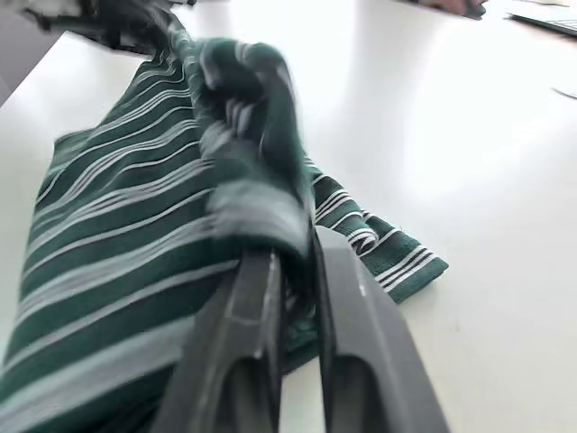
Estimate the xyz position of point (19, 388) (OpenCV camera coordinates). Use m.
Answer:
(-0.110, 0.064, 0.107)

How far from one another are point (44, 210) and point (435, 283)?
0.796 feet

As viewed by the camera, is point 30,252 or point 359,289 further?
point 30,252

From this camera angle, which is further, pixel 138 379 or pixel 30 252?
pixel 30 252

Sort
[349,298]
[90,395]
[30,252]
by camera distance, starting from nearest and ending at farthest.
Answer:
[349,298] < [90,395] < [30,252]

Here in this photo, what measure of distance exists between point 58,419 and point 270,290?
109 mm

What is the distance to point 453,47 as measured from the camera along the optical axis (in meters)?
0.379

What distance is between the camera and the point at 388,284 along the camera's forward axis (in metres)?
0.135

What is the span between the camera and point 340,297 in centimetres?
6.2

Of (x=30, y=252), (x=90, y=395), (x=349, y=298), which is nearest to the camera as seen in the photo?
(x=349, y=298)

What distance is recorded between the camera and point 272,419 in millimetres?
61

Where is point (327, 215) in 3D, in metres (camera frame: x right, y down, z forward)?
(0.021, -0.008, 0.161)

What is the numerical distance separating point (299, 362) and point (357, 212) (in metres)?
0.088

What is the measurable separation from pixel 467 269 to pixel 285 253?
4.53 inches

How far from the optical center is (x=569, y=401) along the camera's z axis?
10.4 centimetres

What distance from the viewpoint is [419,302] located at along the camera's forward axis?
0.132 m

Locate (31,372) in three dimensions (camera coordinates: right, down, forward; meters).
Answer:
(-0.108, 0.059, 0.111)

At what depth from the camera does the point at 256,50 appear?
10.7 centimetres

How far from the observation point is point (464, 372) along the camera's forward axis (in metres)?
0.114

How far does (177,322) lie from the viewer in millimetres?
121

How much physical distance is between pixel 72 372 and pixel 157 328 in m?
0.035

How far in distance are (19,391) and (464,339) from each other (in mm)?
187

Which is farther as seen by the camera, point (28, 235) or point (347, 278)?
point (28, 235)
